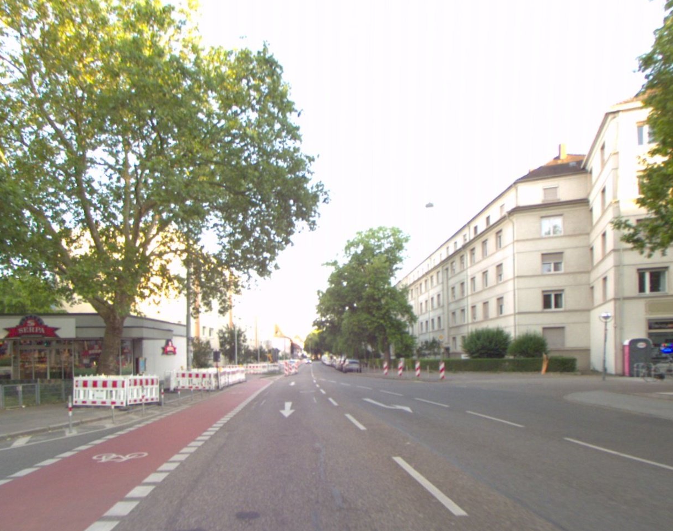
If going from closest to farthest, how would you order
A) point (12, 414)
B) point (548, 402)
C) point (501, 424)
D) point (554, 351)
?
point (501, 424) → point (12, 414) → point (548, 402) → point (554, 351)

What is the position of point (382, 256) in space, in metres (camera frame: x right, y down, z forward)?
(4.62, -0.60, 56.26)

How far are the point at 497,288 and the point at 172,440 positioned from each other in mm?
42327

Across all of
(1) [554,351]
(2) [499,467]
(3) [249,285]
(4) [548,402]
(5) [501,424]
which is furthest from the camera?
(1) [554,351]

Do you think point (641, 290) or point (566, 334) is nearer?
point (641, 290)

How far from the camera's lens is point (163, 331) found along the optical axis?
2826 centimetres

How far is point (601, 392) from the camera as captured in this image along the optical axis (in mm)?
20589

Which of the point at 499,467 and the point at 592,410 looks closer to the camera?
the point at 499,467

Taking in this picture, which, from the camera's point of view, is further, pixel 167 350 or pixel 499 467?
pixel 167 350

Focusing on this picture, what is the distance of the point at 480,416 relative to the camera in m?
13.6

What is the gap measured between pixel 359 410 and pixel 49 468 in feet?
31.4

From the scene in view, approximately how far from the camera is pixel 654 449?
9055 mm

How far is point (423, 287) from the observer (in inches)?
3100

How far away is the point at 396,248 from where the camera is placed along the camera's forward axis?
195ft

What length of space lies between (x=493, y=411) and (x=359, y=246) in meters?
49.6

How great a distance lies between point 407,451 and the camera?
8.43 meters

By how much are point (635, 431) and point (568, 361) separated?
2431 cm

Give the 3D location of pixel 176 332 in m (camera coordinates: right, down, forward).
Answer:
(-11.87, 4.86, 35.45)

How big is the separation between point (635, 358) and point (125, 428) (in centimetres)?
3005

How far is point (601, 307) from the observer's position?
38.3 metres

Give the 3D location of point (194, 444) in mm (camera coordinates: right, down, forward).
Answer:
(-2902, 3599, 9445)

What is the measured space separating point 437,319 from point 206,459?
63.9 m

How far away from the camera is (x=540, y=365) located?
114 feet
